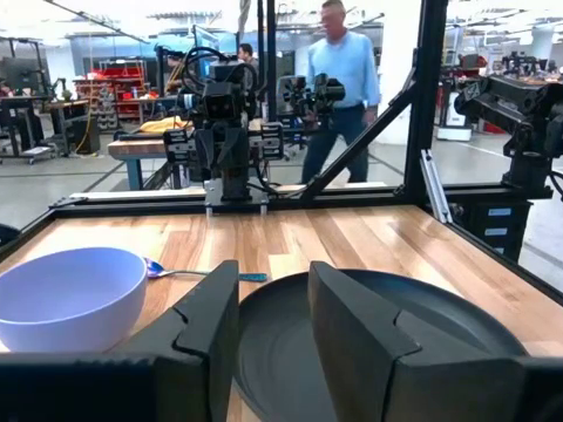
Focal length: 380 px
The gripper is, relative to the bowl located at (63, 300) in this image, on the right.
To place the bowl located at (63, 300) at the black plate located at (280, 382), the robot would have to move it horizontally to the right in the image.
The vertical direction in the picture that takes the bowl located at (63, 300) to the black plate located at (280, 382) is down.
